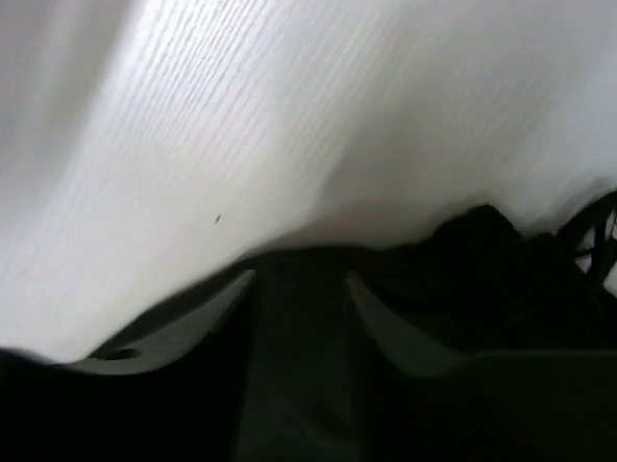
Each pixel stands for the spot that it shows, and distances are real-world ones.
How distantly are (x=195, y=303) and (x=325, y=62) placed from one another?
0.142m

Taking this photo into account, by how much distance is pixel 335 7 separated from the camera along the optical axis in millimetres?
146

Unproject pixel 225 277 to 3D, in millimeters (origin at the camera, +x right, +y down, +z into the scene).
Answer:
(-44, 24, 216)

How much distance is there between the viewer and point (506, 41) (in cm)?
14.9

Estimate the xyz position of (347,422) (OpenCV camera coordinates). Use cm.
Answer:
(2.4, 11.8, 24.7)

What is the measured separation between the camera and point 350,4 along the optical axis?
145 millimetres

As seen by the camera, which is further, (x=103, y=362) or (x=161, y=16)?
(x=161, y=16)

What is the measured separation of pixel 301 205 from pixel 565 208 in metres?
0.121

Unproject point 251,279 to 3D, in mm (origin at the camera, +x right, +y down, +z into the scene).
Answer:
(-19, 16, 137)

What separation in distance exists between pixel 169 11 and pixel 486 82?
0.122 m

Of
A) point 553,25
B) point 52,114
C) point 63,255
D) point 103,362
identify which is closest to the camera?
point 103,362

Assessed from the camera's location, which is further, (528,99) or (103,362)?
(528,99)

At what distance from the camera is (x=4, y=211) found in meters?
0.200

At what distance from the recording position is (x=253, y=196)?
0.188m

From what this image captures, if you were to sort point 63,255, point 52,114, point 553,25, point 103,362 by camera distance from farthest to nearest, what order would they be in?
1. point 63,255
2. point 52,114
3. point 553,25
4. point 103,362

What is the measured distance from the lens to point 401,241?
197 millimetres

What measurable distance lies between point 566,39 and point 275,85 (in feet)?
0.359

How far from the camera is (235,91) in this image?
0.163 metres

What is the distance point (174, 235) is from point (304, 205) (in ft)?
0.220

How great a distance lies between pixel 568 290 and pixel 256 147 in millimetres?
149

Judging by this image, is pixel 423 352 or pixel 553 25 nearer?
pixel 423 352

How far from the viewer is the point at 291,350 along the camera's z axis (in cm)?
21.9

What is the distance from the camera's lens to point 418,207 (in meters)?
0.187
